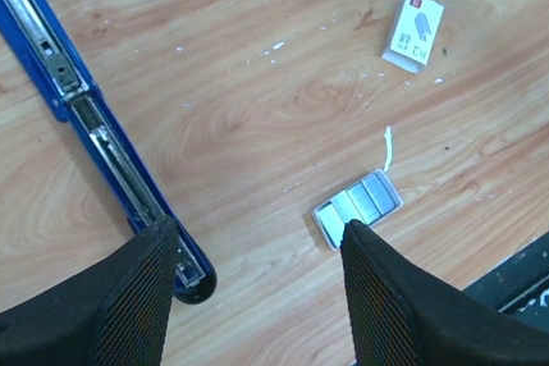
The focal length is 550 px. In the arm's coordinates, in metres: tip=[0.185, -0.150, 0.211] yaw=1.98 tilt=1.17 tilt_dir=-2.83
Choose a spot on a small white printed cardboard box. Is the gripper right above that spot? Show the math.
Small white printed cardboard box: pixel (407, 53)
Spot straight below the gripper: (188, 279)
Gap right in the picture ≈ 0.145 m
Gap up in the picture ≈ 0.163 m
Picture right, in the arm's axes = (cos(yaw), sin(yaw)) = (cos(1.98), sin(1.98)) = (-0.398, 0.917)
Picture up, in the arm's axes = (-sin(yaw), cos(yaw)) = (-0.917, -0.398)
Move = gap right × picture right + gap up × picture up = 0.145 × (-0.398, 0.917) + 0.163 × (-0.917, -0.398) = (-0.207, 0.068) m
New position = tip + move = (0.185, -0.150) + (-0.207, 0.068) = (-0.022, -0.082) m
Distance to move = √((-0.207)² + 0.068²) = 0.218 m
Lined up (within 0.02 m)? 0.218 ≥ 0.02, so no
